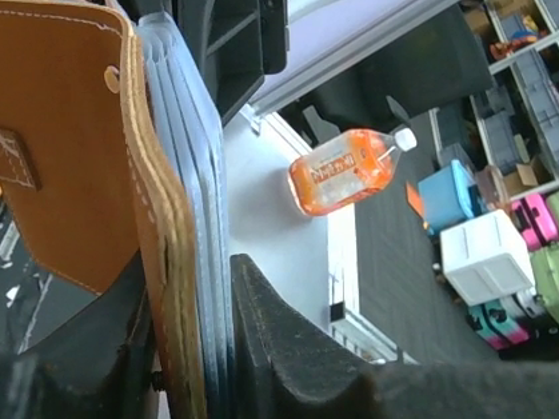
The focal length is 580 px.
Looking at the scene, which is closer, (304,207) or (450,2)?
(450,2)

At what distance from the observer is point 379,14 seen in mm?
833

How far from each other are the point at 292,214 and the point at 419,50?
210.0 centimetres

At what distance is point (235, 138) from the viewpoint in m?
0.882

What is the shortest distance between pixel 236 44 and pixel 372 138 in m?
0.709

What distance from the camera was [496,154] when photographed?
4.980 meters

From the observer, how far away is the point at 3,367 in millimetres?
35

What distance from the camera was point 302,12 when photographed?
0.538 metres

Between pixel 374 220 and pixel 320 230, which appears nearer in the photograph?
pixel 320 230

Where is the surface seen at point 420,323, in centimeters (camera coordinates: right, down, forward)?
(78.5, 64.4, 343.8)

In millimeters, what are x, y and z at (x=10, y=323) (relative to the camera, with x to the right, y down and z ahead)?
(-224, 95, 458)

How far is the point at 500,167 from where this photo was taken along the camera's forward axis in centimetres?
488.6

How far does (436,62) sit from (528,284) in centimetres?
182.2

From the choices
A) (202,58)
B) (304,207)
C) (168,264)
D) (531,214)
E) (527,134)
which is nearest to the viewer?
(168,264)

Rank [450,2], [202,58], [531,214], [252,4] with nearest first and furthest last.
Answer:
[202,58] → [252,4] → [450,2] → [531,214]

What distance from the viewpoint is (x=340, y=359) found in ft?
0.265

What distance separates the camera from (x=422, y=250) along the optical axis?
3.962 m

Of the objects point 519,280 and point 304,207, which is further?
point 519,280

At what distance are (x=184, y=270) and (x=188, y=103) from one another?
0.028m

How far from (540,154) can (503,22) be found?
1.709 meters

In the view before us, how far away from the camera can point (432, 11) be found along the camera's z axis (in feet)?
2.699

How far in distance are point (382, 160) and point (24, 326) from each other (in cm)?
58.1

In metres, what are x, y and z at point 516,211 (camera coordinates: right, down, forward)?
(1.692, 0.007, 4.415)
